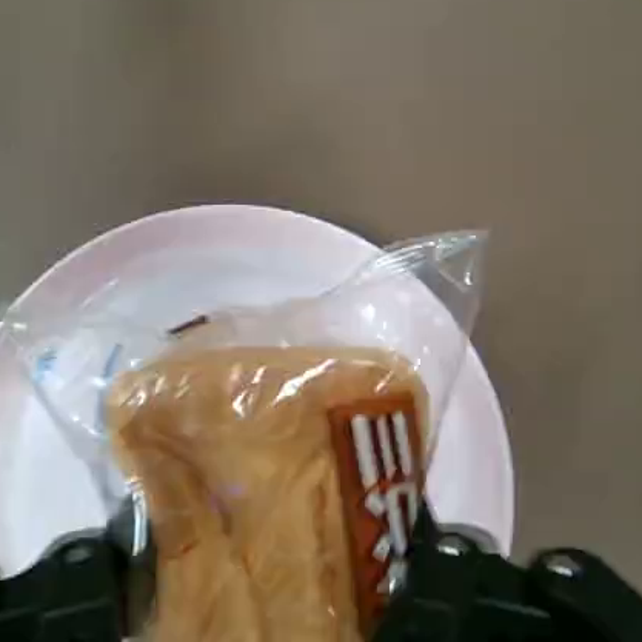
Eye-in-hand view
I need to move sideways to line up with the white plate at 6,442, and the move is 9.9 cm to the left.
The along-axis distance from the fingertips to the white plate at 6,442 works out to 4.8 cm.
